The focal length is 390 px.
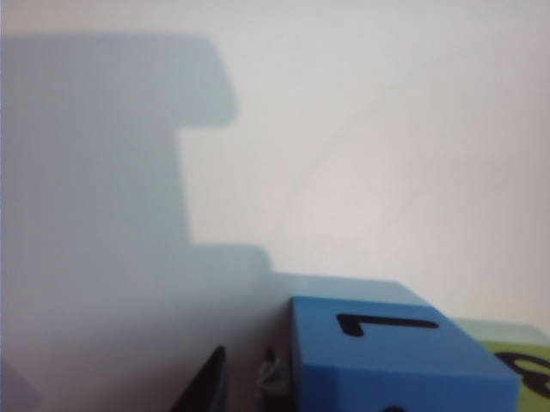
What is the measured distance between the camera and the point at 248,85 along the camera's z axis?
13.3 centimetres

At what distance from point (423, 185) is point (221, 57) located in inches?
3.24

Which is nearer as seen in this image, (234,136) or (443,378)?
(443,378)

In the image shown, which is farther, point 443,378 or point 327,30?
point 327,30

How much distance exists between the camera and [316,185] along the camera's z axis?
0.14 metres

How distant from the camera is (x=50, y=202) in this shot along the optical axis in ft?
0.44

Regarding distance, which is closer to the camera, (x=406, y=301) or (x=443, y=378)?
(x=443, y=378)

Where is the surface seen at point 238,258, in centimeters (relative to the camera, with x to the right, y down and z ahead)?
(-1.5, 1.8, 13.7)

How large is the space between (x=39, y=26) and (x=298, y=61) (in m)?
0.09

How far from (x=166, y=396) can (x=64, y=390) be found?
36mm

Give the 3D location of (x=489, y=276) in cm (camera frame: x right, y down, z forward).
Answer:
(7.4, 2.5, 14.0)

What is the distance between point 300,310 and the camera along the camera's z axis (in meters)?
0.12

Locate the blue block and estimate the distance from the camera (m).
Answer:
[387, 352], 0.095 m

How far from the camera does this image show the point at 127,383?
139 millimetres

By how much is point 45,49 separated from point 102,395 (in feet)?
0.40

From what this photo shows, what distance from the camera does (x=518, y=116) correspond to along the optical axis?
0.14 meters

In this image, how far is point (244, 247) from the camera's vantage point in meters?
0.14

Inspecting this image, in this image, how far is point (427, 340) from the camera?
106mm
